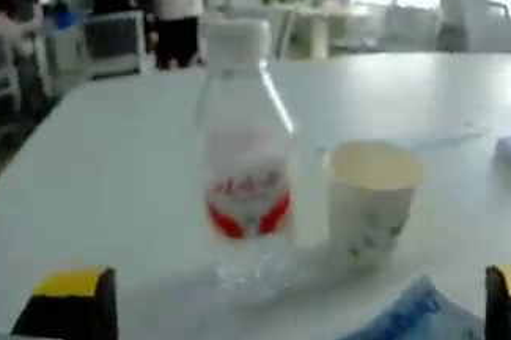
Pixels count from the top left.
If a pointer landed on the white cap @ (x=238, y=43) when it was meant for the cup, which direction would correct it, right or left?
right
Which would take less wrapping paper to cover completely, the white cap @ (x=238, y=43) or the cup?
the white cap
Which one would be too big for the other's tight-fitting case, the cup or the white cap @ (x=238, y=43)?
the cup
An arm moving in from the image's right side grabs the first object it reaches horizontally. Which is it, the cup or the bottle @ (x=247, y=129)?
the cup
Starting a slow upward pan at the bottom of the picture, which would a viewer see before the other: the bottle @ (x=247, y=129) or the white cap @ (x=238, y=43)?
the bottle
With view-space z negative in front of the camera, would the cup or the white cap @ (x=238, y=43) have a z of smaller magnitude? Answer the white cap @ (x=238, y=43) or the cup.
the white cap
